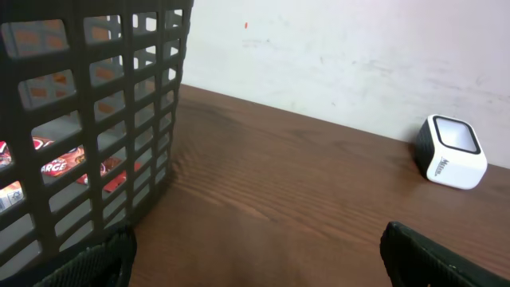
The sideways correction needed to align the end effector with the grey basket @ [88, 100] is 9 cm to the left.
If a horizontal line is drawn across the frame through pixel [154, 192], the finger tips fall below it.
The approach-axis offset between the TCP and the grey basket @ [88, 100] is 7 cm.
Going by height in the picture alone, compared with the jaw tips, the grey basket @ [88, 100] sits higher.
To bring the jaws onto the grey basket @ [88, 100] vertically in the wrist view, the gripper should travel 3 cm up.
